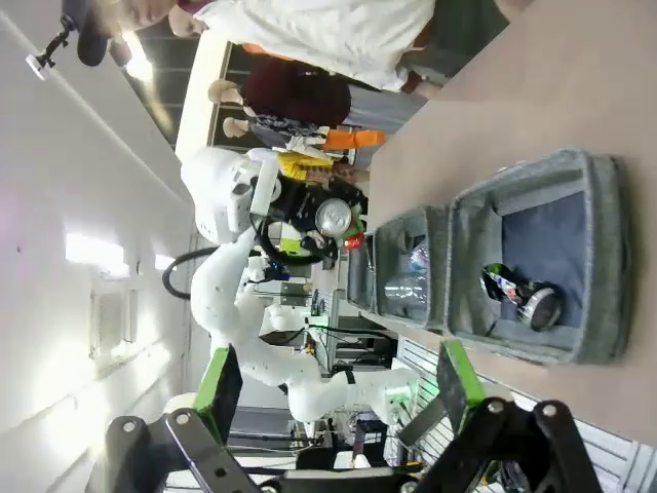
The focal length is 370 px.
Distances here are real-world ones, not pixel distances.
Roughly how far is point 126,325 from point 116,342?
12.56 inches

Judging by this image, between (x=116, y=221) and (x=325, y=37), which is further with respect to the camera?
(x=116, y=221)

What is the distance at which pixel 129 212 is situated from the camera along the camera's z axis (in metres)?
3.379

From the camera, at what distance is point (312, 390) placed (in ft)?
3.641

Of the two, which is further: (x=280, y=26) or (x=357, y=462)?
(x=357, y=462)

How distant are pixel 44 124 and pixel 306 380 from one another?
218.2 cm

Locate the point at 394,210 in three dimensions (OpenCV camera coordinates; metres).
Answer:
(0.198, -0.133, 1.093)

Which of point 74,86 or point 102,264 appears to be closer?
point 74,86

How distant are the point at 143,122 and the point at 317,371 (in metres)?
3.563

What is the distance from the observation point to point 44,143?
1.759m

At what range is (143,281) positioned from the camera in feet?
12.568

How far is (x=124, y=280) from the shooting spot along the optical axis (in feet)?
10.756

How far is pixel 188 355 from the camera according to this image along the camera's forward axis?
211.72 inches

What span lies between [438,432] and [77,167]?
2775 mm

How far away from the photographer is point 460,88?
70.1cm

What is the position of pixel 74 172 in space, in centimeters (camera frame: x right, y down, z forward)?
(-184.8, -59.9, 219.9)

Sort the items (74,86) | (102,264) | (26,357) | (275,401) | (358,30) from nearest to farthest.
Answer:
(358,30)
(26,357)
(74,86)
(102,264)
(275,401)

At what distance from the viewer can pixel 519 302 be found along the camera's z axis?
0.426 m

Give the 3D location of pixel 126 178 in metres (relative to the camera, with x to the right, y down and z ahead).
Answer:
(-2.003, -0.757, 3.246)

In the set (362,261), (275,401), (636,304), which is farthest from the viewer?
(275,401)

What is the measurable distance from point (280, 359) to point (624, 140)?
990mm

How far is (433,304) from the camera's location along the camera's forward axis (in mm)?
610

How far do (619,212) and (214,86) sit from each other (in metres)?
2.441
